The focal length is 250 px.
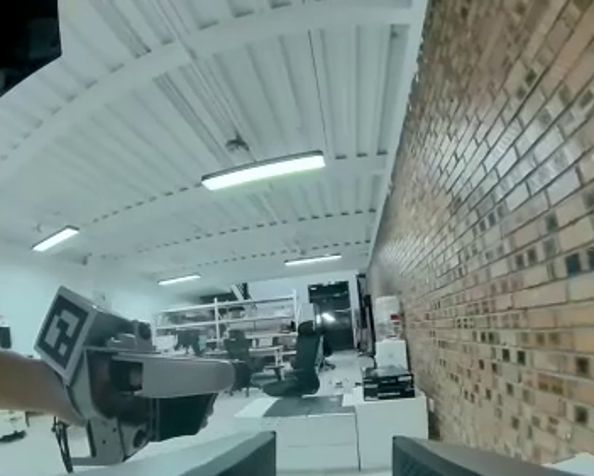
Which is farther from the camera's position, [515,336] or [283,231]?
[283,231]

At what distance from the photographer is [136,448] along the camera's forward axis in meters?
0.16

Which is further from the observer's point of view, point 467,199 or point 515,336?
point 467,199

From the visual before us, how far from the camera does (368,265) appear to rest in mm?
4607

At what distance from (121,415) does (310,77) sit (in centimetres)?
236.9

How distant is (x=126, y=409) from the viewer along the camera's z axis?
0.17m

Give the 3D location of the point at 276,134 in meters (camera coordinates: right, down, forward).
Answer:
(-0.213, -1.045, 2.634)

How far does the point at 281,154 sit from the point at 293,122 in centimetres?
48.4

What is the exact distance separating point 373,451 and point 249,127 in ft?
9.62

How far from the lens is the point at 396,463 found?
75 mm

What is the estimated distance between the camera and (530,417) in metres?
0.45

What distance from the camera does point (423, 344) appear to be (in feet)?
5.46

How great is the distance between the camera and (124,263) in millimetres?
4930

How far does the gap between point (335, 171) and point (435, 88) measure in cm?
188.7

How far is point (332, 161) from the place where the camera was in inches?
119.52

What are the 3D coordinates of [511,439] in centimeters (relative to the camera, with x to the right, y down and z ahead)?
(74.6, 65.6, 50.6)

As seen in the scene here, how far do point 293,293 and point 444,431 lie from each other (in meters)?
3.54

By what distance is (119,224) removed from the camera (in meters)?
3.68

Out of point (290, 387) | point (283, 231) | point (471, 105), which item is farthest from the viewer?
point (283, 231)

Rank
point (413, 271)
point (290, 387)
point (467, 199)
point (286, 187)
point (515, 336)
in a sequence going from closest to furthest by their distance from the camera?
point (515, 336)
point (467, 199)
point (413, 271)
point (290, 387)
point (286, 187)

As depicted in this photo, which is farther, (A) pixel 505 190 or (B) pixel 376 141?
(B) pixel 376 141

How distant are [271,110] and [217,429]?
327.9cm

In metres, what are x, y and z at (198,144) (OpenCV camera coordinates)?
(-0.990, -0.966, 2.613)
